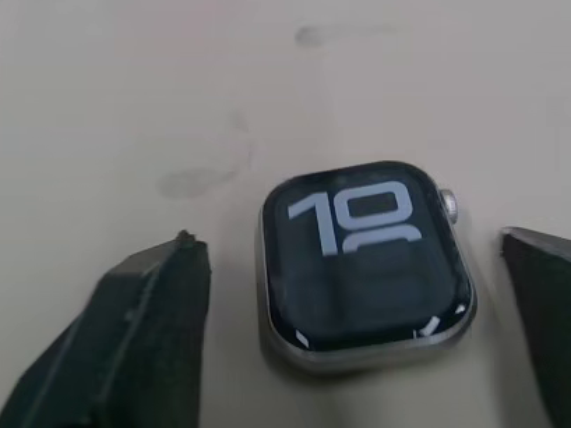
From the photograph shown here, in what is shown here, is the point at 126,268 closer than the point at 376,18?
Yes

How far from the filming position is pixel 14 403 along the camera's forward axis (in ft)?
0.20

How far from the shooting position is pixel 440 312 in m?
0.08

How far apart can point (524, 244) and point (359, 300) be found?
30 millimetres

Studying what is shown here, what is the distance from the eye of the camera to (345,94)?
0.12 meters

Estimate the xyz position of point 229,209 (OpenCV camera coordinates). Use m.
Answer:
(-0.011, -0.001, 0.111)

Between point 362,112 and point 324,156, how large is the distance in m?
0.01

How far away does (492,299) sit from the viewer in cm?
9.4

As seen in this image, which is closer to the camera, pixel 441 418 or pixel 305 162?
pixel 441 418

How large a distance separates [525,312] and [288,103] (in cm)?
6.6

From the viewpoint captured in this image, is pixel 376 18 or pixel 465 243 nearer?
pixel 465 243

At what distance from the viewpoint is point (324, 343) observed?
8.3cm

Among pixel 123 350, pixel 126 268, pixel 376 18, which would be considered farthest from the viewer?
pixel 376 18

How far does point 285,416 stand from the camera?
0.286ft

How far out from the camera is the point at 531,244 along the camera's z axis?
8.9 cm

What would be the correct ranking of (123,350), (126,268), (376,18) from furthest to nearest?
(376,18) > (126,268) > (123,350)

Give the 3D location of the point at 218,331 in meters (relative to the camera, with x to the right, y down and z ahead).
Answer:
(-0.012, 0.020, 0.096)

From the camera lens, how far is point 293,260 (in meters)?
0.09

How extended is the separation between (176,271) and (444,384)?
0.05 m

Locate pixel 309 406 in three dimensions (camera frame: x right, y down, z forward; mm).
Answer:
(4, 31, 88)

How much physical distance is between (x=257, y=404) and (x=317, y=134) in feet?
0.19

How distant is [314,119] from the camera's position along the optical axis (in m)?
0.12
